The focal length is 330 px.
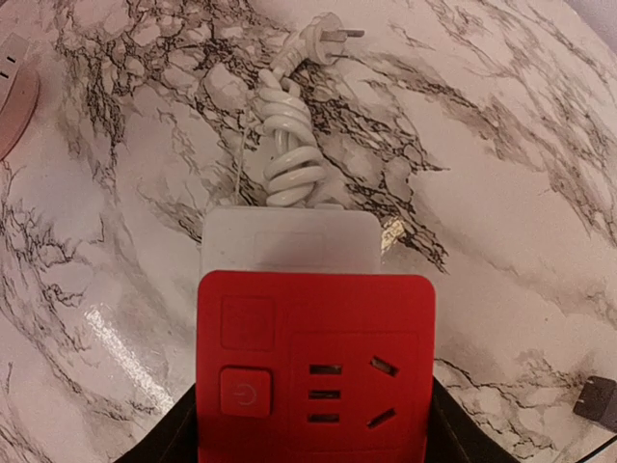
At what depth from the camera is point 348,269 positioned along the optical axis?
0.446ft

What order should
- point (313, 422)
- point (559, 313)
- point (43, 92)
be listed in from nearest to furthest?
point (313, 422) → point (559, 313) → point (43, 92)

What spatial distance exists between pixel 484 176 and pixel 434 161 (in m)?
0.03

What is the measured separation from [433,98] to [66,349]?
27.5 centimetres

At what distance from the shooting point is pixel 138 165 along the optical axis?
180 mm

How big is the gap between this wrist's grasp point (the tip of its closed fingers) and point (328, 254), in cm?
6.1

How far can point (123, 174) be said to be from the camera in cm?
18.0

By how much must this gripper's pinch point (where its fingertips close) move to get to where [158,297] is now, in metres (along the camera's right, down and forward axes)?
(-0.078, -0.015, 0.072)

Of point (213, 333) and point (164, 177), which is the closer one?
point (213, 333)

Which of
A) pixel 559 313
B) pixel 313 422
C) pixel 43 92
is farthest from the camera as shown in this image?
pixel 43 92

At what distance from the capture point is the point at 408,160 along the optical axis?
177 millimetres

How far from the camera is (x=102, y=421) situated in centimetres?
15.1

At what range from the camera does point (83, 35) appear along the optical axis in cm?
20.7

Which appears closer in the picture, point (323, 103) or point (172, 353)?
point (172, 353)

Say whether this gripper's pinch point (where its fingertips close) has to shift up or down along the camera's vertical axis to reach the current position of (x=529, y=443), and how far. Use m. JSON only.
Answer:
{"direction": "down", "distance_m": 0.081}

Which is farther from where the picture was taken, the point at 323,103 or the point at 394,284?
the point at 323,103

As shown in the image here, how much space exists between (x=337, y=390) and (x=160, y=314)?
0.12 meters

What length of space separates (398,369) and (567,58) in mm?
300

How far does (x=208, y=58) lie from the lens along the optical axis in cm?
19.4

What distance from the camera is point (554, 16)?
205 mm

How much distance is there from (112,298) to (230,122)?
4.81 inches

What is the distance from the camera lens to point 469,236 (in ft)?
0.55

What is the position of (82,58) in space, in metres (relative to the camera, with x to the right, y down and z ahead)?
(-0.173, -0.135, 0.201)

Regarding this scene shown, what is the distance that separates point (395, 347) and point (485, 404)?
0.438ft

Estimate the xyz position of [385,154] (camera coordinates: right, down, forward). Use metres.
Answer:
(0.047, -0.041, 0.178)

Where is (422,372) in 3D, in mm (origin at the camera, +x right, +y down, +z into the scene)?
(29, 35, 71)

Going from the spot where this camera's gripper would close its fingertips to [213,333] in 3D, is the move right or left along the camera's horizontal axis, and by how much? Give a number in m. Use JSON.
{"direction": "left", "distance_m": 0.021}
